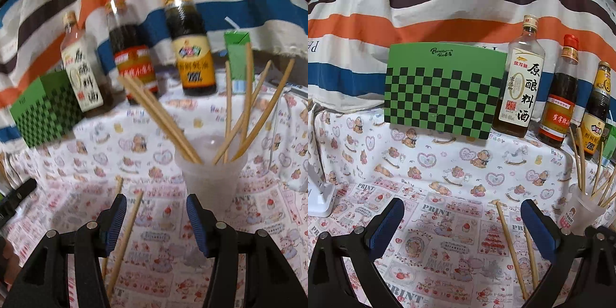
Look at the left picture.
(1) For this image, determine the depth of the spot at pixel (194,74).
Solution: Roughly 19.3 cm.
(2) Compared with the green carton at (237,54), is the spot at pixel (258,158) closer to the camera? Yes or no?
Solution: No.
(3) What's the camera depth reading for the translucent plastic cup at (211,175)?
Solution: Roughly 14.6 cm.
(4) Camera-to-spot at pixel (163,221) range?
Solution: Roughly 21.4 cm.
